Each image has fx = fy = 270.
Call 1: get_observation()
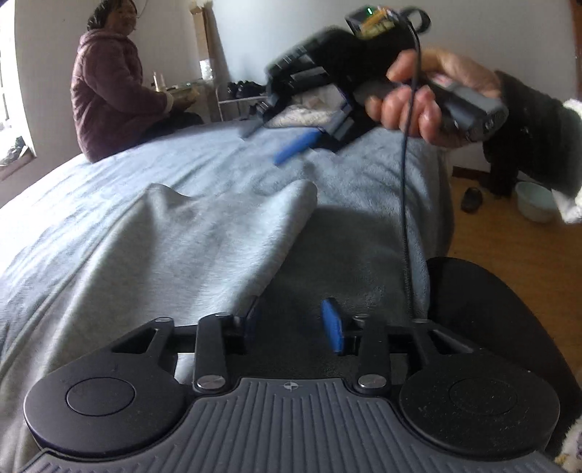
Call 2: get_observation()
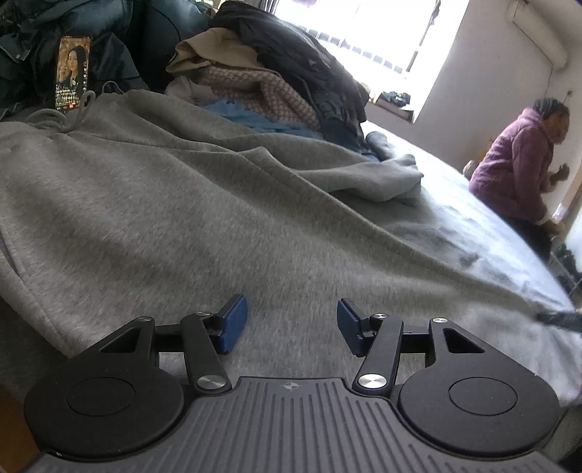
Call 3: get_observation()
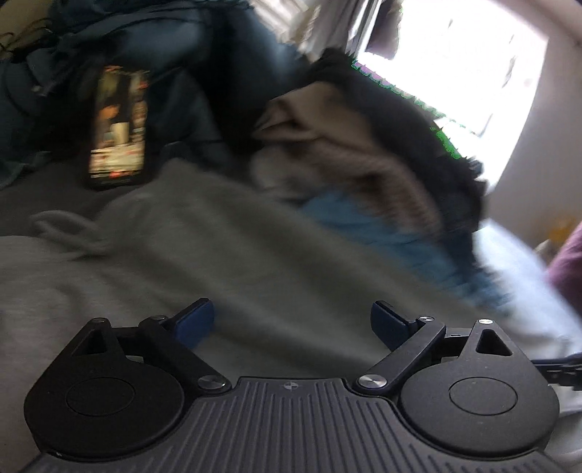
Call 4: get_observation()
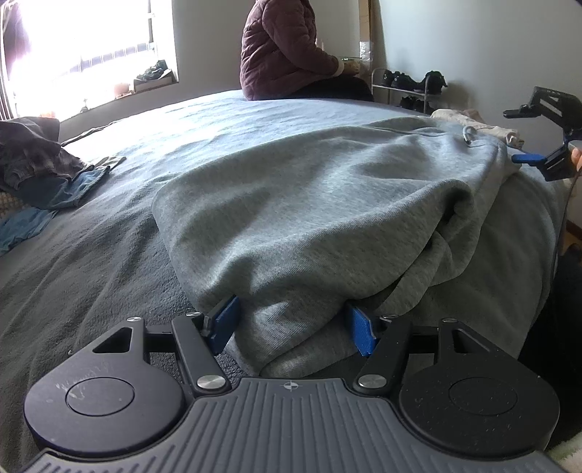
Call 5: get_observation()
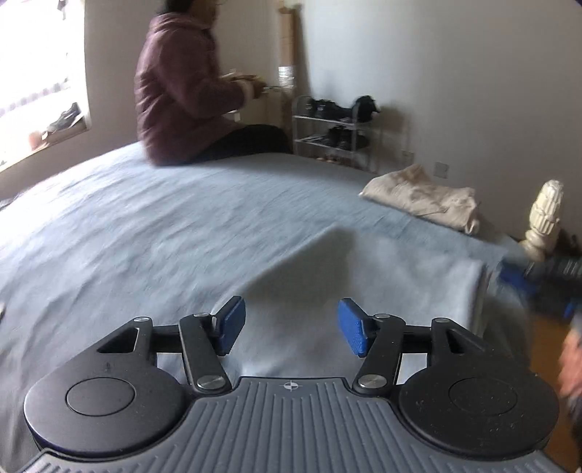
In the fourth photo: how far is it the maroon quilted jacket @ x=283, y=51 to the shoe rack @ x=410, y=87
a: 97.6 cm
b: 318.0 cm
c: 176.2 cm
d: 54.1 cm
a
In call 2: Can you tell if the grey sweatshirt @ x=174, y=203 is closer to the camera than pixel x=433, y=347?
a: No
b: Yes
a
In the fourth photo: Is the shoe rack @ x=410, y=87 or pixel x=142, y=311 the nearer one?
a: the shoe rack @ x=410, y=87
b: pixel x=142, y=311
b
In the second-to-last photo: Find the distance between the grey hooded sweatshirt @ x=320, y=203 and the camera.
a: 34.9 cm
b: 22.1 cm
b
